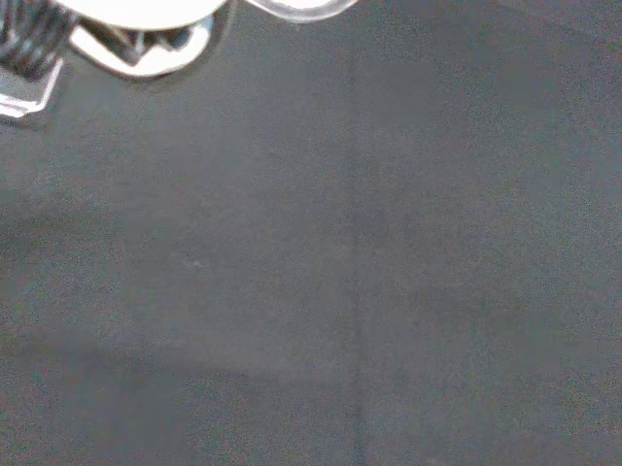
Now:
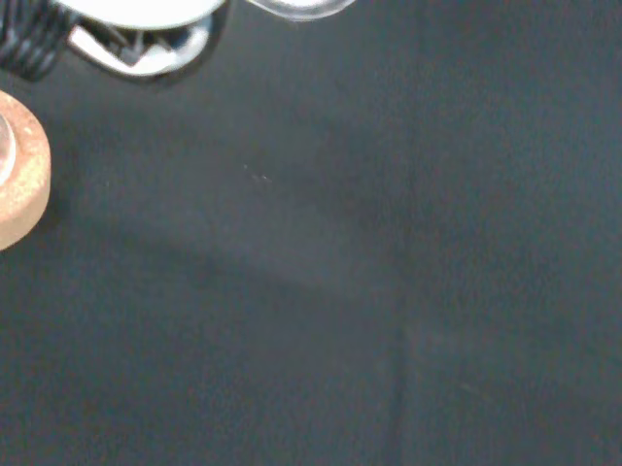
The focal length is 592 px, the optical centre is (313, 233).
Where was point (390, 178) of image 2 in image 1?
[334, 249]
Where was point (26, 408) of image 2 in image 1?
out of view
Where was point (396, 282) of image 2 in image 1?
[344, 360]
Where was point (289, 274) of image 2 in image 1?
[224, 365]
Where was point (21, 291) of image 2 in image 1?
out of view
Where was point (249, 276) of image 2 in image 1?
[179, 372]
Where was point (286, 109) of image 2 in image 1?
[220, 189]
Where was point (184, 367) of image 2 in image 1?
out of view
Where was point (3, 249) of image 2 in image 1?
out of view
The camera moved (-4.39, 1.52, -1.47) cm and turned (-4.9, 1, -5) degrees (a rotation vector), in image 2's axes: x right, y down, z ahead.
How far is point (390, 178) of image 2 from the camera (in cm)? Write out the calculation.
Match in image 1: (334, 249)
Lens distortion: small
Without the rotation = (334, 249) rotated by (4.9, -1, 5) degrees = (324, 200)
Shift in x = 324 - 390 = -66 px
Pixels from centre = 324 - 313 = 11 px
Depth = (focal length * move right - pixels from centre * move ahead) / shift = (592 * (-4.39) - 11 * (-1.47)) / (-66) = (-2598.88 - (-16.17)) / (-66) = -2582.71 / (-66) = 39.1 cm
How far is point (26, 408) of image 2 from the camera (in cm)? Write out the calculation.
Match in image 1: out of view, so can't triangulate
Depth by eye: about 25.9 cm
